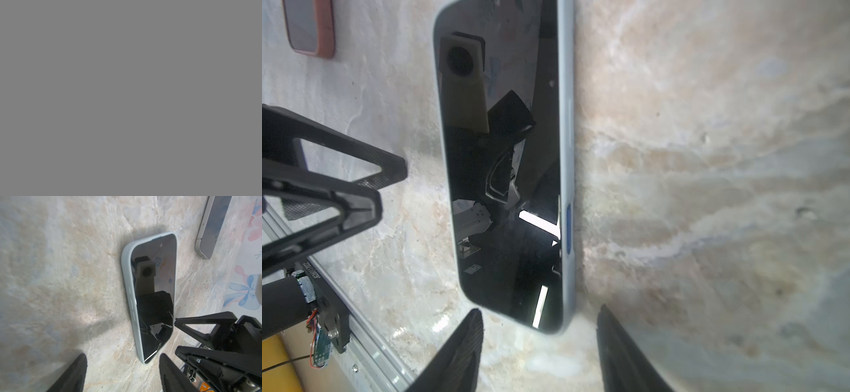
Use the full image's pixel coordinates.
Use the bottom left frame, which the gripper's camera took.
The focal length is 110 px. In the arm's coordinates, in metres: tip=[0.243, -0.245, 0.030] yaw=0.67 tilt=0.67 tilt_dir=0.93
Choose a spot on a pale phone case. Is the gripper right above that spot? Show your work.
Pale phone case: pixel (125, 277)
Going straight down, the gripper lands at: (108, 344)
Offset right in the image ≈ 0.016 m
Offset up in the image ≈ 0.062 m
Image right, in the arm's axes = (cos(yaw), sin(yaw)) = (cos(0.67), sin(0.67)) = (0.784, 0.621)
Image up, in the arm's axes = (-sin(yaw), cos(yaw)) = (-0.621, 0.784)
Move = offset right × image right + offset up × image up = 0.016 × (0.784, 0.621) + 0.062 × (-0.621, 0.784) = (-0.026, 0.059) m
Goal = tip + move = (0.243, -0.245) + (-0.026, 0.059) = (0.217, -0.186) m
Length of the move = √((-0.026)² + 0.059²) = 0.064 m
Lined up (within 0.02 m)? 0.064 ≥ 0.02, so no
